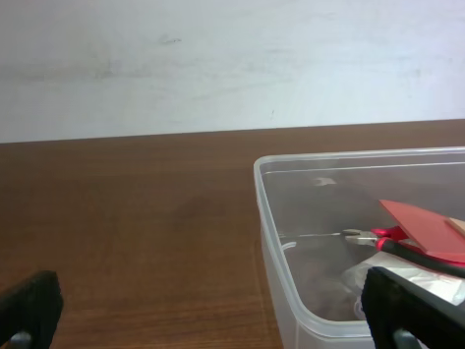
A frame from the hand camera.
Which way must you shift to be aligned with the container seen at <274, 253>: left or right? The lateral correction needed for the container seen at <274, 253> is to the right.
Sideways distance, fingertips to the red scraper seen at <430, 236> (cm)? Lining my fingers up with the red scraper seen at <430, 236> takes a sideways move of 18.5 cm to the right.
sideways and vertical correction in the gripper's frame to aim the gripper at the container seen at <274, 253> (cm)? To line the gripper up with the container seen at <274, 253> in its own frame, it should move 3.9 cm to the right and 6.5 cm down.
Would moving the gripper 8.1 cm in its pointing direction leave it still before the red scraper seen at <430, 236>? Yes
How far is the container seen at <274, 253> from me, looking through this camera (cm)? From the viewpoint of this photo, the container seen at <274, 253> is 20.6 cm away.
